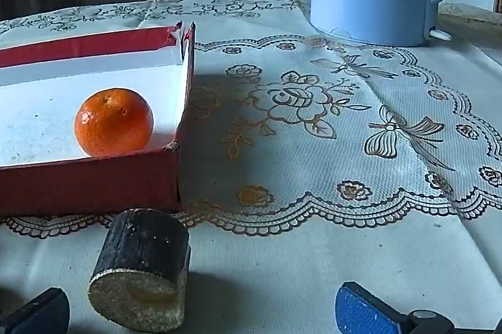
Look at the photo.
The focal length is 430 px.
Query: If you push the cut dark stub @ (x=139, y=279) toward the centre of the photo, on which side of it are you, right or left?
Result: Left.
Query: Someone says the tangerine @ (x=114, y=121) is nearer to the camera than the cut dark stub. Are they right?
Result: No.
Query: If this photo were mirrored left to right, would the cut dark stub end up on the right half?
Result: Yes.
